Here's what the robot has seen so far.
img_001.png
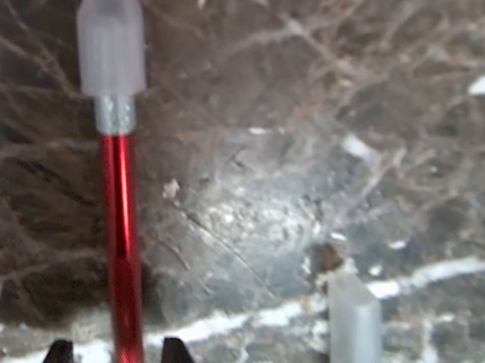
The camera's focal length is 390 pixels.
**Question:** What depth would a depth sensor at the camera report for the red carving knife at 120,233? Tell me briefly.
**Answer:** It's roughly 87 mm from the lens.

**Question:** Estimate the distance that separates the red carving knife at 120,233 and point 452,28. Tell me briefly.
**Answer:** Around 81 mm.

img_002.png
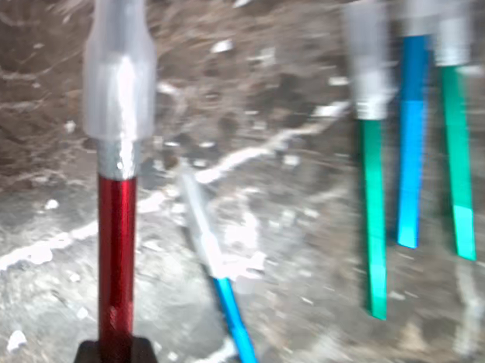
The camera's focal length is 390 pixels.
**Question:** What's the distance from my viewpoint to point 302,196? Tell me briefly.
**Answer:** Close to 205 mm.

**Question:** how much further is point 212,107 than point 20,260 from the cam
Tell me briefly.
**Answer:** I'd say 27 mm.

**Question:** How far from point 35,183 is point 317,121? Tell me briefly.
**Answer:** The distance is about 129 mm.

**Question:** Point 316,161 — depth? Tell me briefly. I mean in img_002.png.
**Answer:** Roughly 204 mm.

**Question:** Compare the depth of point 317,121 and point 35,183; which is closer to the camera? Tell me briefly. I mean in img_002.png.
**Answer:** Point 35,183, I think.

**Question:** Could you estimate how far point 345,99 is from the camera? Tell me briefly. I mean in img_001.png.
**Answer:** Somewhere near 97 mm.

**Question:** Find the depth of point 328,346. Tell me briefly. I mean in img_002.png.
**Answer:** Close to 232 mm.

